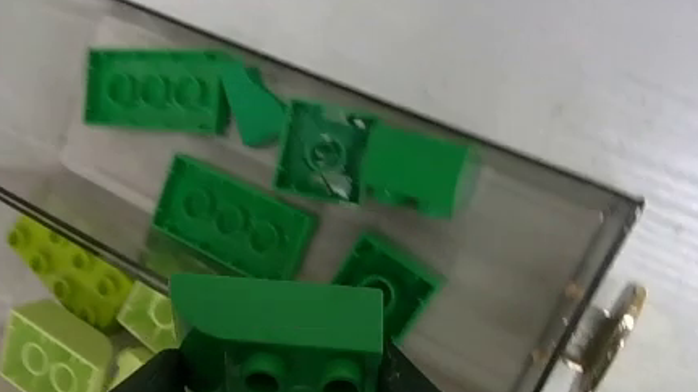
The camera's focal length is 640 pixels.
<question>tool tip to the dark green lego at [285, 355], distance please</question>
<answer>1.9 cm.</answer>
